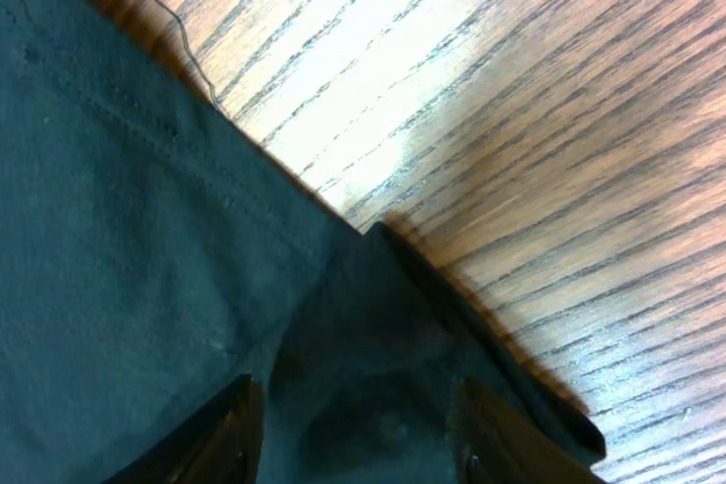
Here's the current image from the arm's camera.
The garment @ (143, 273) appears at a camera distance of 14 cm.
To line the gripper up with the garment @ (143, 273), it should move 7 cm left and 0 cm up.
